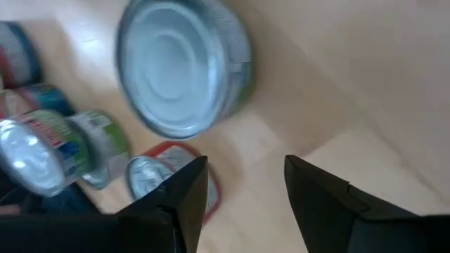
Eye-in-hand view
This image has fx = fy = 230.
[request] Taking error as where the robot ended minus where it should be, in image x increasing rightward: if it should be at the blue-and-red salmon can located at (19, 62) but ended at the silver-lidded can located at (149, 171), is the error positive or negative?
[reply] Positive
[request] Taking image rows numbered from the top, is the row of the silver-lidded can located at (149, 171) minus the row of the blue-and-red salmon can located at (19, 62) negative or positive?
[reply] Positive
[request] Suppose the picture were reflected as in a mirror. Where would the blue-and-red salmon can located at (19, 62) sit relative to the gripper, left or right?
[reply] Right
